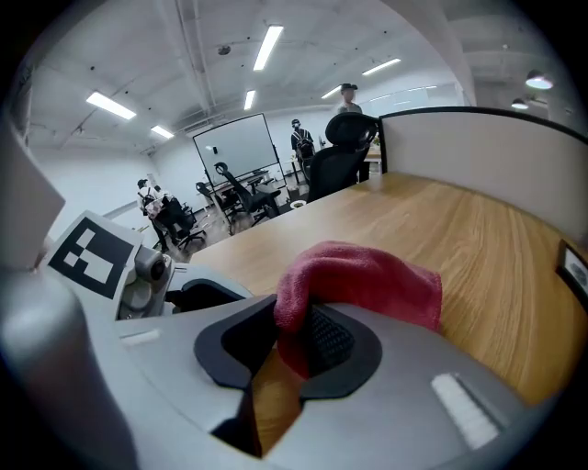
Q: What is the depth value of the spot at pixel (282, 141)? Reply in plain English.
A: Its depth is about 470.6 cm.
Q: Checking: how far is the spot at pixel (290, 286) from the cloth at (368, 280)? Reply in plain English.
A: Looks like 6.2 cm.
Q: Which of the spot at pixel (268, 210) or the cloth at (368, 280) is the shorter distance from the camera? Reply in plain English.
A: It's the cloth at (368, 280).
Q: How far off is the spot at pixel (290, 286) from whoever took this picture? Reply in plain English.
A: The depth is 9.3 cm.
Q: Which lies at a shorter distance from the camera: the spot at pixel (182, 121) or the spot at pixel (327, 201)? Reply in plain English.
A: The spot at pixel (327, 201) is closer to the camera.
Q: how far away is the spot at pixel (367, 154) from the camera in this shot
Reply in plain English.
A: 114.9 cm or so.
